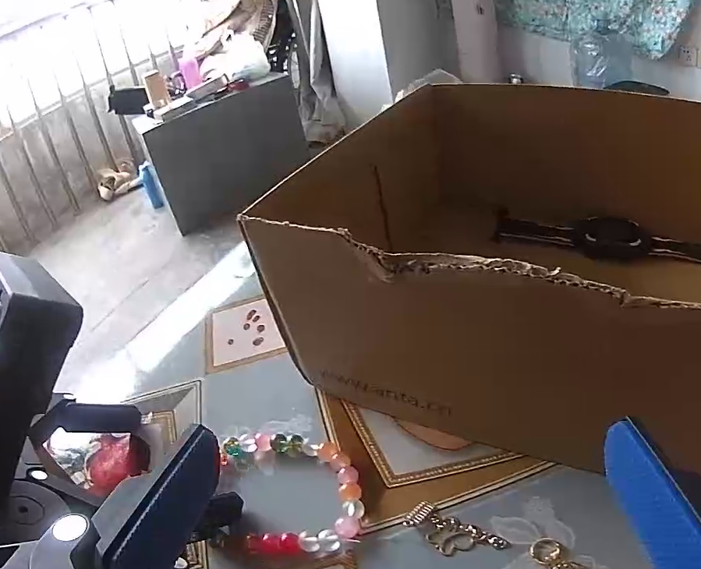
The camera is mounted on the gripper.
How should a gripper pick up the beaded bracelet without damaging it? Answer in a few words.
Grip gently and lift slowly.

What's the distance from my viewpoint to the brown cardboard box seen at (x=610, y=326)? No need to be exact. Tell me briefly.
About 5 inches.

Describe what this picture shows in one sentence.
A gripper reaches over a patterned tabletop holding a beaded bracelet, metallic trinkets and an open cardboard box with a dark watch inside, in a sunlit room.

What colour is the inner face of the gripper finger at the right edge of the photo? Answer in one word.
Blue

